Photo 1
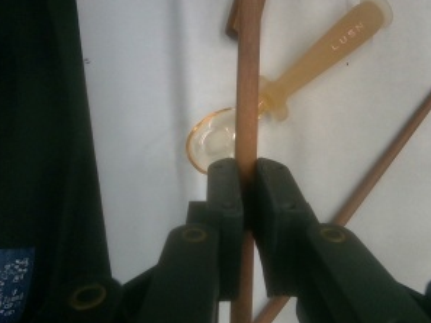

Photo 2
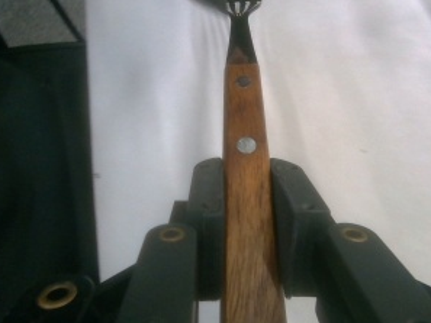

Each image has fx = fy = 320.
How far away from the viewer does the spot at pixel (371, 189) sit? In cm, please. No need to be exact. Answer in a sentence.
That's 16cm.

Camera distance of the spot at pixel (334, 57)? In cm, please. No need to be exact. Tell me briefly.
Estimated at 19cm.

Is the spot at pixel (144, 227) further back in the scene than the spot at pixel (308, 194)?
Yes

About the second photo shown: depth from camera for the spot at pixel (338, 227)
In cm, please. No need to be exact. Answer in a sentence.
I'd estimate 7cm.

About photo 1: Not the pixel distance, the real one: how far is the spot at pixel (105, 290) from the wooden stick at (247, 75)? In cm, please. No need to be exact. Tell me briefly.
~6cm

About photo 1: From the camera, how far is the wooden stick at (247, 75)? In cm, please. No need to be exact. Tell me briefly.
8cm or so.

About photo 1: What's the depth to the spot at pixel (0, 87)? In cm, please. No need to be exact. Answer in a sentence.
That's 19cm.

